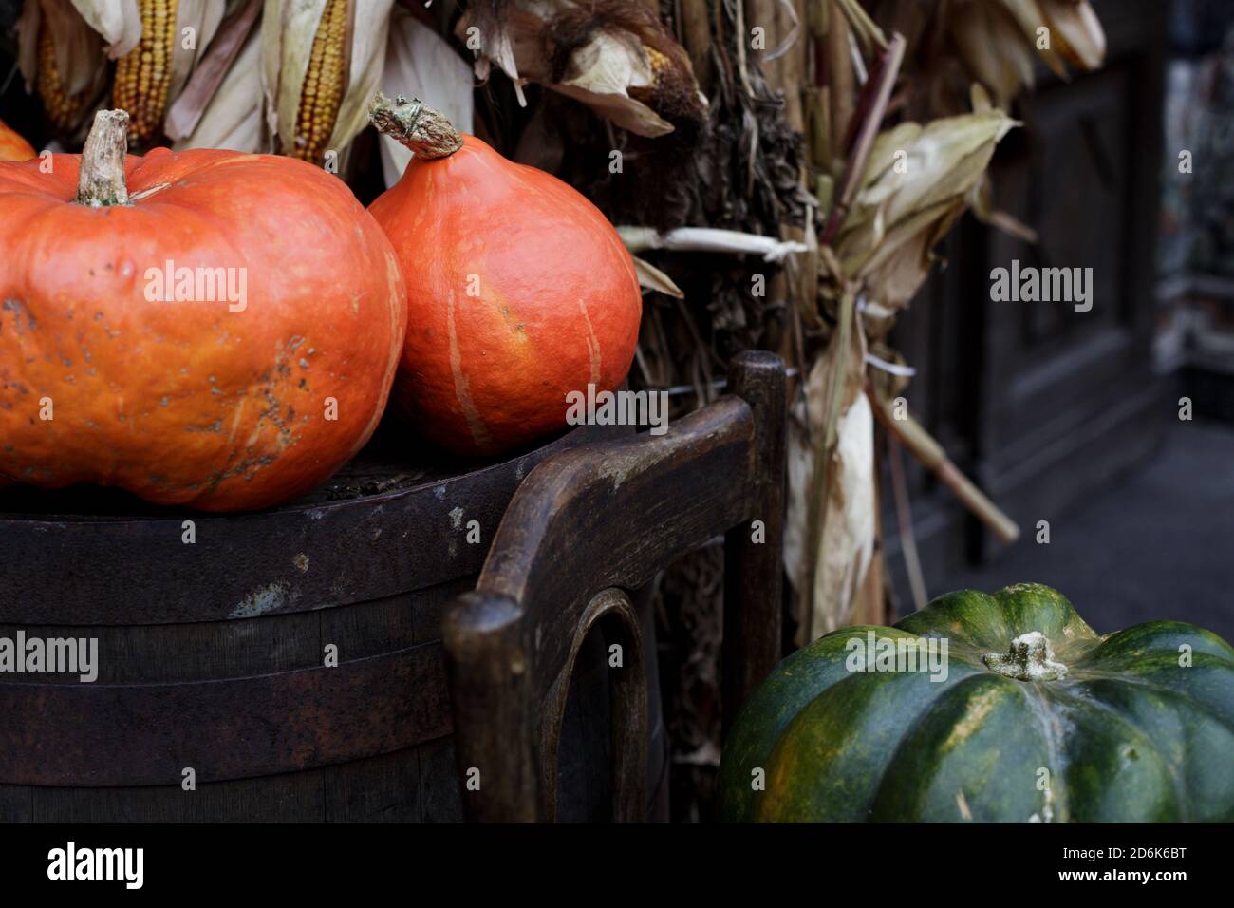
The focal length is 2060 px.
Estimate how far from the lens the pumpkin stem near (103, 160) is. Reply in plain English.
About 1.20 meters from the camera.
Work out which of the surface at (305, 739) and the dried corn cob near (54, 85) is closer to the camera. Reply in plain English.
The surface at (305, 739) is closer to the camera.
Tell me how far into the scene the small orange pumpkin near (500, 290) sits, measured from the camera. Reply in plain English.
The small orange pumpkin near (500, 290) sits about 1.29 meters away.
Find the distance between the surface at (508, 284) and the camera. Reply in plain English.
I'd say 1.29 meters.
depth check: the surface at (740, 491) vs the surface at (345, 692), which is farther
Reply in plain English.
Looks like the surface at (740, 491).
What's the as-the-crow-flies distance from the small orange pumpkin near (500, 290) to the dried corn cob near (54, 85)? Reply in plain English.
Around 0.45 meters, point to point.
